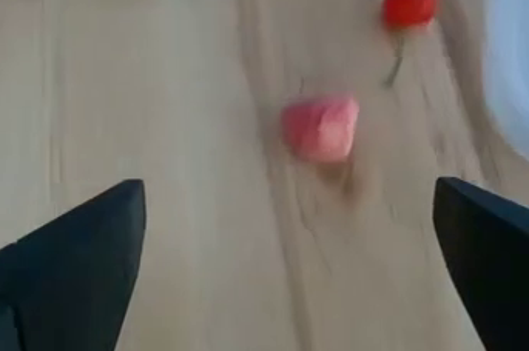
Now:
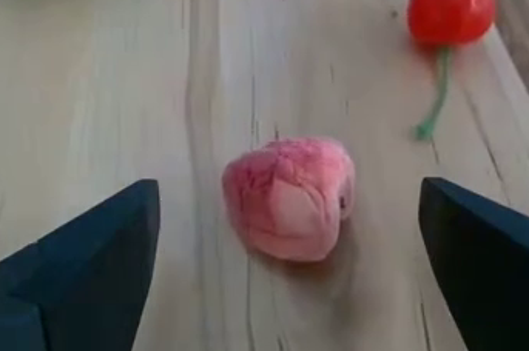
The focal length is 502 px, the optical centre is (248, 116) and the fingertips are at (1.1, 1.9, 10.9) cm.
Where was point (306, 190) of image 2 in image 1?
[338, 126]
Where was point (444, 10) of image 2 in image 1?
[407, 10]
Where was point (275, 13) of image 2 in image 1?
out of view
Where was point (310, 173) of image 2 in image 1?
[340, 116]
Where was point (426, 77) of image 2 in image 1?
[390, 47]
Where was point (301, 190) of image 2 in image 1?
[335, 126]
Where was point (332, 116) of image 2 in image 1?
[336, 69]
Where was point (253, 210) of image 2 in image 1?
[305, 134]
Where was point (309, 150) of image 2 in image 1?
[339, 104]
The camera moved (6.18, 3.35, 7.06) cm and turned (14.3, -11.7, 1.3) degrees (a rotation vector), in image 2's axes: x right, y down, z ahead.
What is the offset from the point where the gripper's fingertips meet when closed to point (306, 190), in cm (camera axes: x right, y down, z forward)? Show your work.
In image 1: (338, 126)
Lens distortion: small
Without the rotation = (338, 126) rotated by (-14.3, 11.7, -1.3) degrees = (457, 256)
Shift in x = 457 − 306 = 151 px
Pixels from centre = 457 − 248 = 209 px
Depth = (focal length × move right − pixels from centre × move ahead) / shift = (502 × 6.18 − 209 × 7.06) / 151 = (3102.36 − 1475.54) / 151 = 1626.82 / 151 = 10.8 cm
Right of the camera = (x − centre x) × depth / focal length = (306 − 248) × 10.8 / 502 = 1.2 cm
Down from the camera = (y − centre y) × depth / focal length = (190 − 116) × 10.8 / 502 = 1.6 cm
From the fingertips = (right, down, depth) − fingertips = (1.2, 1.6, 10.8) − (1.1, 1.9, 10.9) = (0.1, -0.3, -0.1) cm
Between the fingers? yes
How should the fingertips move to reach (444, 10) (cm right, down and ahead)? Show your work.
In image 1: (407, 10)
Lens distortion: small
Without the rotation = (407, 10) rotated by (-14.3, 11.7, -1.3) degrees = (523, 128)
Shift in y = 128 − 10 = 118 px
Pixels from centre = 128 − 116 = 12 px
Depth = (focal length × move down − pixels from centre × move ahead) / shift = (502 × 3.35 − 12 × 7.06) / 118 = (1681.7 − 84.72) / 118 = 1596.98 / 118 = 13.5 cm
Right of the camera = (x − centre x) × depth / focal length = (444 − 248) × 13.5 / 502 = 5.3 cm
Down from the camera = (y − centre y) × depth / focal length = (10 − 116) × 13.5 / 502 = -2.9 cm
From the fingertips = (right, down, depth) − fingertips = (5.3, -2.9, 13.5) − (1.1, 1.9, 10.9) = (4.2, -4.8, 2.6) cm
Between the fingers? no
